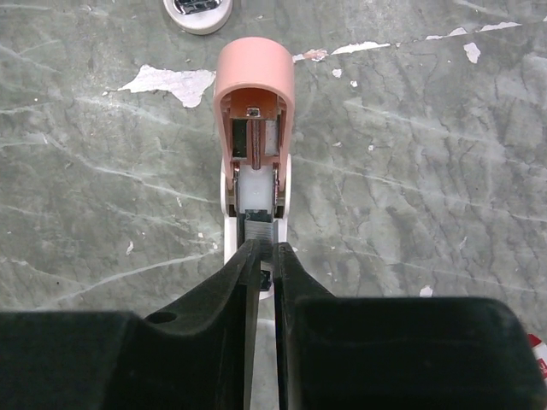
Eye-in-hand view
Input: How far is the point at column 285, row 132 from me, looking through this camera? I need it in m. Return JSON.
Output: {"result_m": 0.117}
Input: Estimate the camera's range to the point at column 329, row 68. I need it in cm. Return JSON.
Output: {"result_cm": 16.0}
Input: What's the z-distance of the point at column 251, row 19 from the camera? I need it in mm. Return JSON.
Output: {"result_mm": 156}
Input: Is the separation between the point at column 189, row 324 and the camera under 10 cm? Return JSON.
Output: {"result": true}
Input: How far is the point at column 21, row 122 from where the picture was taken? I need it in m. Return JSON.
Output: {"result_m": 0.161}
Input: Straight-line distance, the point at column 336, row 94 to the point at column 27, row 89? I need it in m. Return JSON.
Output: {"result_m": 0.133}
